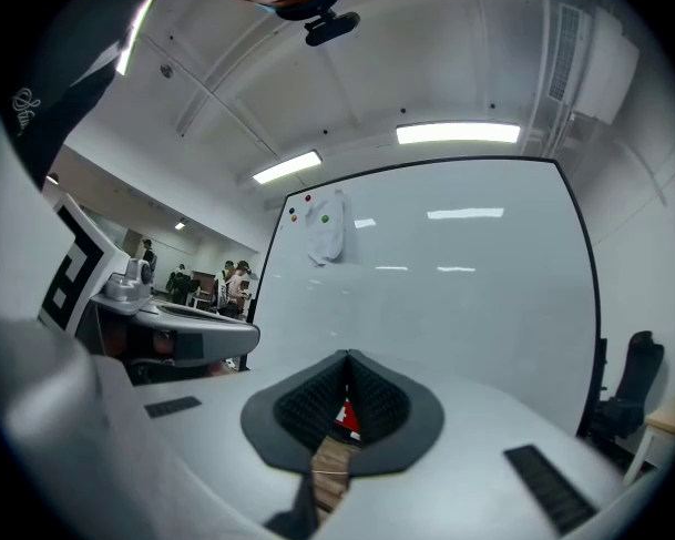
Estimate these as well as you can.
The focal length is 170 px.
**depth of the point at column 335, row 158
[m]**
Somewhere near 2.23 metres.

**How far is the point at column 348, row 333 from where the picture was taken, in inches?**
Looks like 19 inches.

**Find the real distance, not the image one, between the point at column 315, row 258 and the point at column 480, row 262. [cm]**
They're about 52 centimetres apart.

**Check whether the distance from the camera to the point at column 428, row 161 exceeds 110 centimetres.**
Nope

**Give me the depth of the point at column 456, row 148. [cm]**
The camera is 155 centimetres from the point at column 456, row 148.

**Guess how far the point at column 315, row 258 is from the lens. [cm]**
The depth is 61 centimetres.

